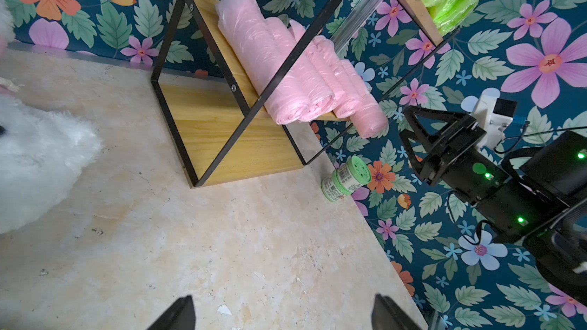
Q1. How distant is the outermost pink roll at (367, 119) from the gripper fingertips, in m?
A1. 0.380 metres

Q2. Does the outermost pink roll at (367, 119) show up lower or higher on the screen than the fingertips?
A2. higher

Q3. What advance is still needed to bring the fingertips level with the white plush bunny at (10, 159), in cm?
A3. 10.8 centimetres

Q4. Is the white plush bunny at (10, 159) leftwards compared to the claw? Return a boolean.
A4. true

